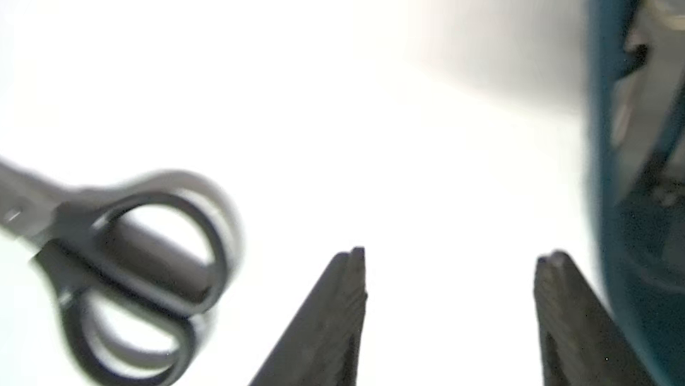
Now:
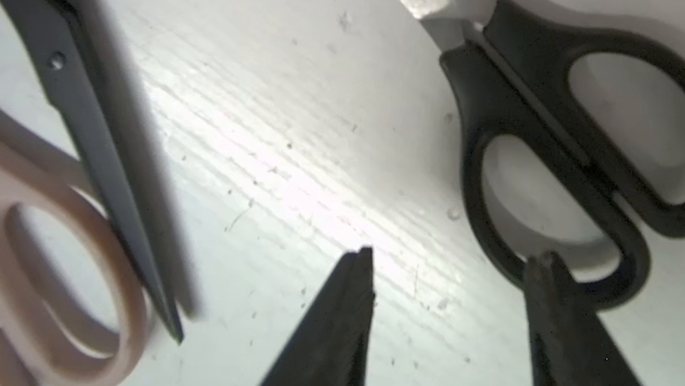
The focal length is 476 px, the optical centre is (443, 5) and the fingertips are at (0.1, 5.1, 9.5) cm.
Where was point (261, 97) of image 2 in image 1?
out of view
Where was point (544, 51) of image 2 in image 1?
[90, 228]
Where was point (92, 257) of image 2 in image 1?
out of view
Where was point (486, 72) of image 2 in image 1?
[61, 256]
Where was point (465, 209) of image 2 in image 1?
[74, 358]
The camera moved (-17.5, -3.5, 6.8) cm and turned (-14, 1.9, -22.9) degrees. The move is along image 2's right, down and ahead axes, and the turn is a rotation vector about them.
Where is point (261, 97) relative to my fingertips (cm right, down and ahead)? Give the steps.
Same point in image 1: out of view, so can't triangulate
Depth by eye ~ 12.2 cm
Right of the camera ~ -4.7 cm
Down from the camera ~ 2.2 cm
Offset = (right, down, depth) - fingertips = (-4.7, 2.2, 12.2) - (0.1, 5.1, 9.5) = (-4.8, -2.9, 2.7) cm
Between the fingers? no
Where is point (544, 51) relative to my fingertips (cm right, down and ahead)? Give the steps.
Same point in image 1: (90, 228)
Lens distortion: small
With the camera's turn undone = (90, 228) rotated by (14, -1.9, 22.9) degrees = (46, -45)
Disparity in x = 46 - 544 = -498 px
Pixels from centre = 46 - 443 = -397 px
Depth = (focal length * move right - pixels from centre * move ahead) / disparity = (476 * (-17.5) - (-397) * 6.8) / (-498) = (-8330 - (-2699.6)) / (-498) = -5630.4 / (-498) = 11.3 cm
Right of the camera = (x - centre x) * depth / focal length = (544 - 443) * 11.3 / 476 = 2.4 cm
Down from the camera = (y - centre y) * depth / focal length = (51 - 5) * 11.3 / 476 = 1.1 cm
Offset = (right, down, depth) - fingertips = (2.4, 1.1, 11.3) - (0.1, 5.1, 9.5) = (2.3, -4.0, 1.8) cm
Between the fingers? no
